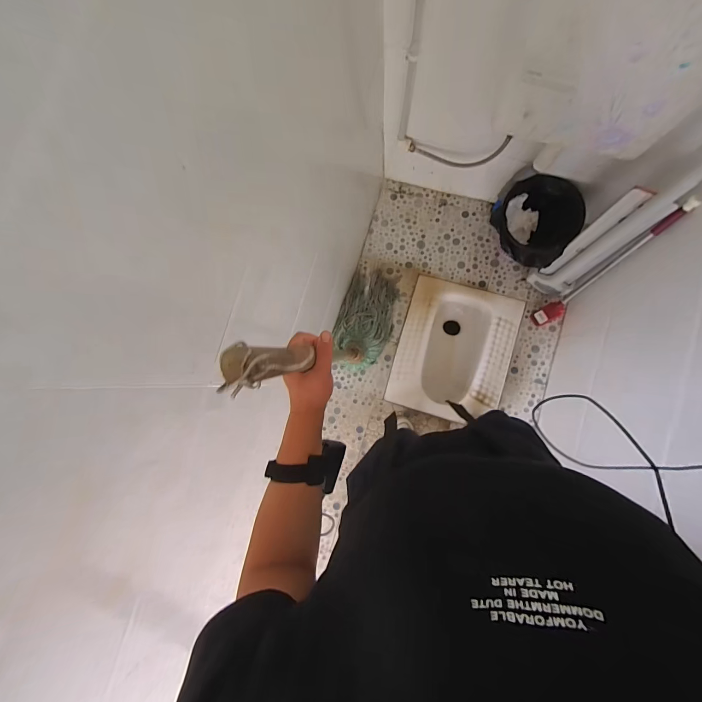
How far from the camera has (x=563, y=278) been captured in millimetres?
1122

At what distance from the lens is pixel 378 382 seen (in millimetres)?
1262

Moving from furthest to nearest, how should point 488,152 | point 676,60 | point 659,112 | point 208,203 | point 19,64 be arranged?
point 488,152 → point 659,112 → point 676,60 → point 208,203 → point 19,64

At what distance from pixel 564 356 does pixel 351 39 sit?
3.647ft

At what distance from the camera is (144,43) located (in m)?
0.321

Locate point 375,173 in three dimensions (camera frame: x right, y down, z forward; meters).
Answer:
(0.089, -0.656, 1.235)

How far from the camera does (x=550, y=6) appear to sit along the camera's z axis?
58.1 cm

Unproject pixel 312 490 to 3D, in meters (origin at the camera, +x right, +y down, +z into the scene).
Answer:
(-0.049, 0.177, 0.424)

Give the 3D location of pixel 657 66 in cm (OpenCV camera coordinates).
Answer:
(56.5, -52.6, 61.7)

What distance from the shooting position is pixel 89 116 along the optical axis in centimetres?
26.5

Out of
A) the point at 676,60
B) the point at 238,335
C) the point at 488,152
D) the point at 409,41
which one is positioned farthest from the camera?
the point at 488,152

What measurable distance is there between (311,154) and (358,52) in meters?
0.259

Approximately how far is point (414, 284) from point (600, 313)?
1.979 feet

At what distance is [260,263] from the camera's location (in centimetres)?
54.4

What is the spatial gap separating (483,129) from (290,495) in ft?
3.471

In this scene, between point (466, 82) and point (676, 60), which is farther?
point (466, 82)

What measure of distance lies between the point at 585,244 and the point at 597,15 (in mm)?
561

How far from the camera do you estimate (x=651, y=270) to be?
2.887 feet

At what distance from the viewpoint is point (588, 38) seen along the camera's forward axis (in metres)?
0.609

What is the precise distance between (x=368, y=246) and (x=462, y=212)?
0.382 metres

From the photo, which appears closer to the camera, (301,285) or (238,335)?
(238,335)

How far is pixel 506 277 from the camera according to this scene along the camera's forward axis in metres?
1.259
